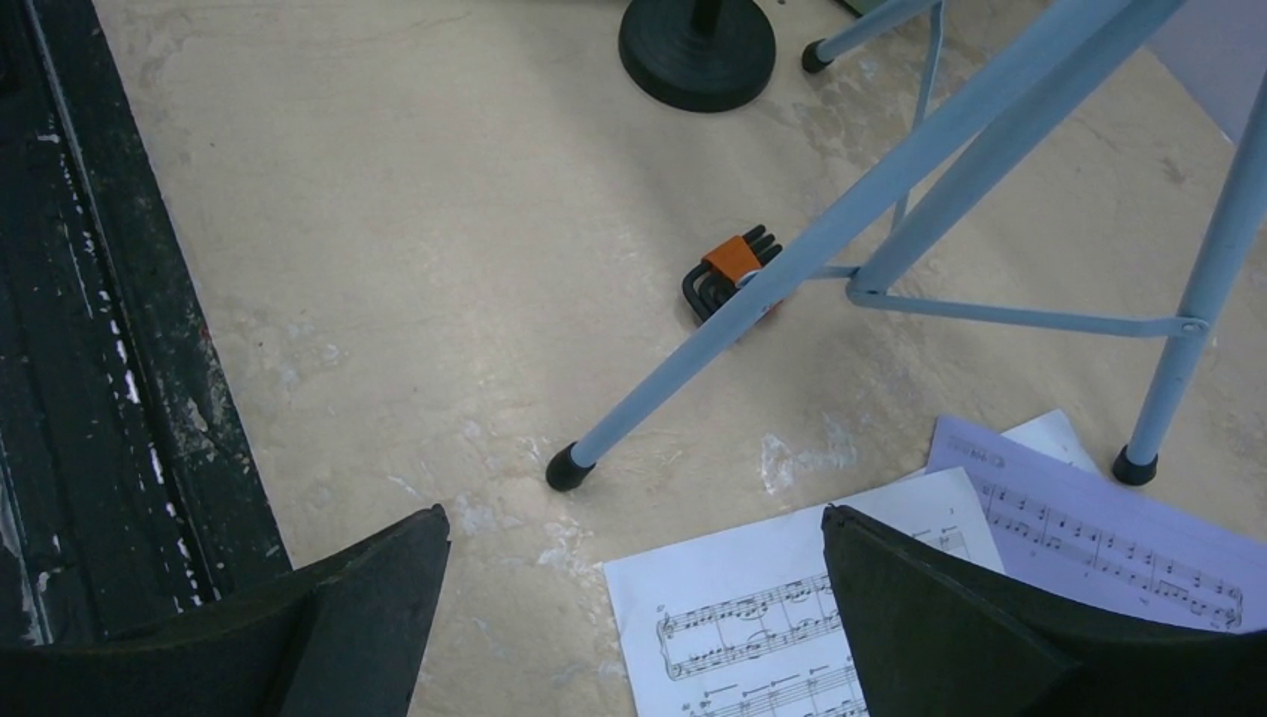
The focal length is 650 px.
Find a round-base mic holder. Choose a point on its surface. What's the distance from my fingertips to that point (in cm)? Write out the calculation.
Where the fingertips would meet: at (634, 526), depth ≈ 14.6 cm
Round-base mic holder: at (696, 45), depth ≈ 43.3 cm
Ahead = object depth - fingertip depth = 43.3 - 14.6 = 28.7 cm
Right of the fingertips ≈ 3.7 cm
Down from the fingertips ≈ -25.2 cm
Straight-line distance = √(ahead² + right² + down²) = √(28.7² + 3.7² + (-25.2)²) = 38.4 cm
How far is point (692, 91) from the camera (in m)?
0.425
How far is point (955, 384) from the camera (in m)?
0.390
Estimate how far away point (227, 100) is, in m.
0.397
